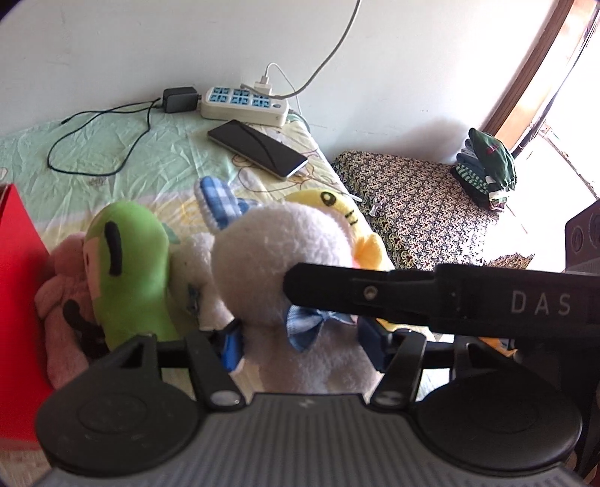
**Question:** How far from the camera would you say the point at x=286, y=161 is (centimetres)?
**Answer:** Roughly 41.7 cm.

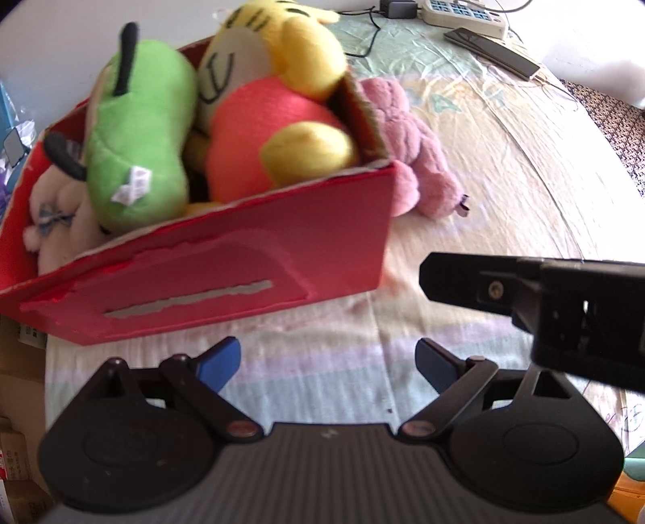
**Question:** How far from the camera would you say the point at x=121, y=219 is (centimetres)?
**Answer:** Roughly 11.2 cm.

